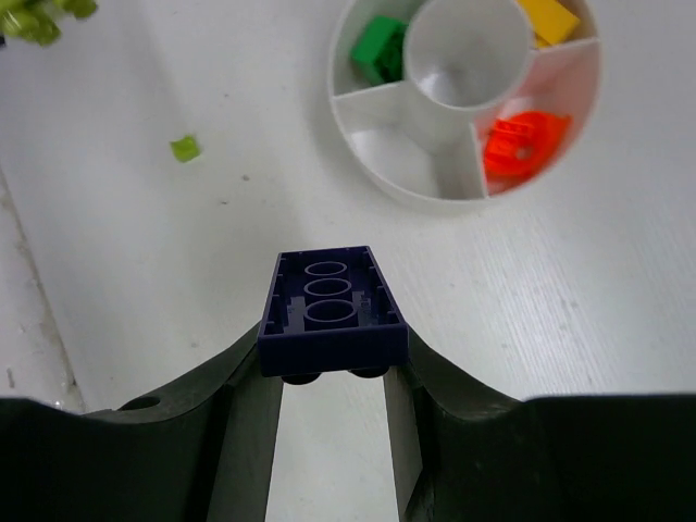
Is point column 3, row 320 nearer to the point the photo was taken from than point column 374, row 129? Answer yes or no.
No
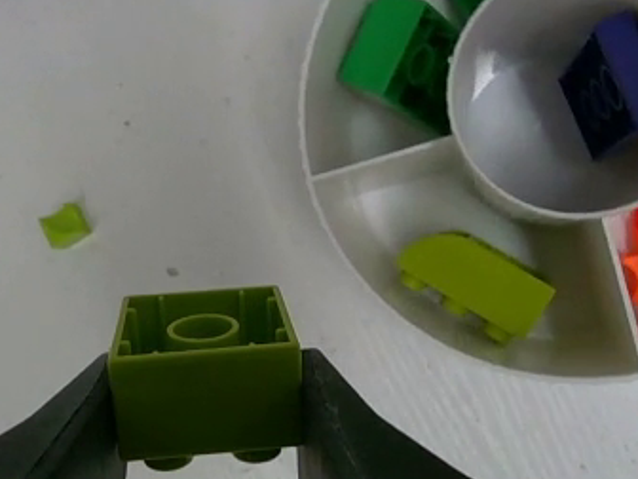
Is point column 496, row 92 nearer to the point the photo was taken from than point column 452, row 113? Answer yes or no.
No
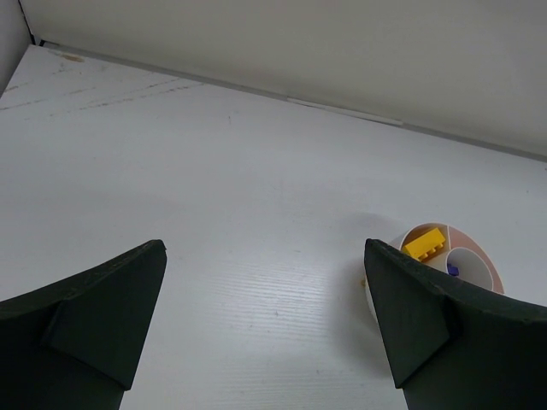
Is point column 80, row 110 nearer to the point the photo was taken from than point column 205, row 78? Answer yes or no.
Yes
